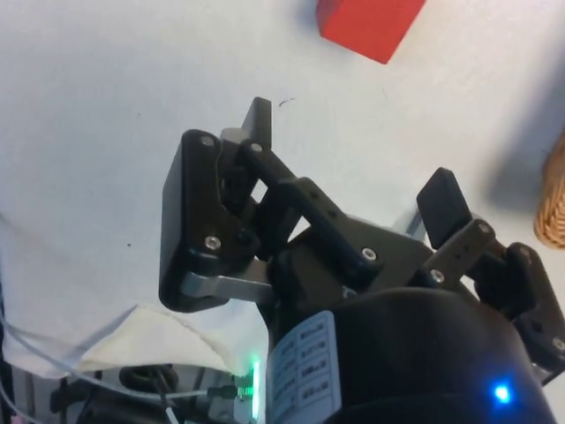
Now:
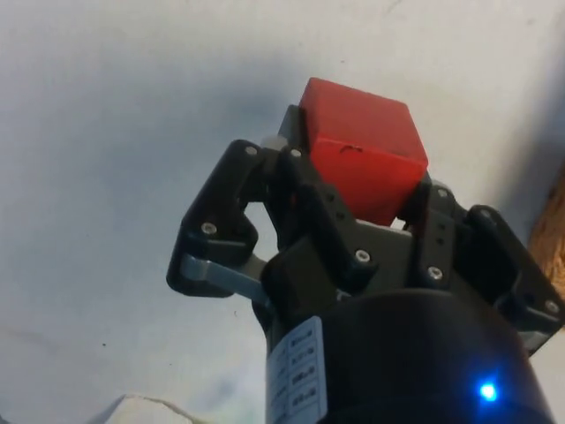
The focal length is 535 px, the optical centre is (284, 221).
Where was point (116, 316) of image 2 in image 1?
[147, 214]
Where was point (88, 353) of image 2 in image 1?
[112, 253]
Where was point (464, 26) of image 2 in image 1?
out of view
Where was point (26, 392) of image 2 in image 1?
[40, 292]
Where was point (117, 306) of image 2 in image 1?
[151, 203]
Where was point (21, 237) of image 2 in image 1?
[75, 114]
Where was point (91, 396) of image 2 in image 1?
[104, 302]
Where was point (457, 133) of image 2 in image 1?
[499, 49]
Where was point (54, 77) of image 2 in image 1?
out of view
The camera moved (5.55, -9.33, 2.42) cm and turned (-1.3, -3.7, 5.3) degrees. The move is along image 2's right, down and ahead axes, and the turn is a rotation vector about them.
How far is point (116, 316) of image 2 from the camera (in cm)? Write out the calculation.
Same point in image 1: (147, 214)
Lens distortion: small
Corrected for the turn = (147, 214) rotated by (1.3, 3.7, -5.3) degrees = (183, 213)
Parallax in y = 213 − 316 = -103 px
Pixels from centre = 213 − 221 = -8 px
Depth = (focal length × move down − pixels from centre × move ahead) ÷ parallax = (535 × (-9.33) − (-8) × 2.42) ÷ (-103) = (-4991.55 − (-19.36)) ÷ (-103) = -4972.19 ÷ (-103) = 48.3 cm
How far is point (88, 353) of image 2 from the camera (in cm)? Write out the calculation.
Same point in image 1: (112, 253)
Lens distortion: small
Corrected for the turn = (112, 253) rotated by (1.3, 3.7, -5.3) degrees = (153, 254)
Parallax in y = 254 − 353 = -99 px
Pixels from centre = 254 − 221 = 33 px
Depth = (focal length × move down − pixels from centre × move ahead) ÷ parallax = (535 × (-9.33) − 33 × 2.42) ÷ (-99) = (-4991.55 − 79.86) ÷ (-99) = -5071.41 ÷ (-99) = 51.2 cm
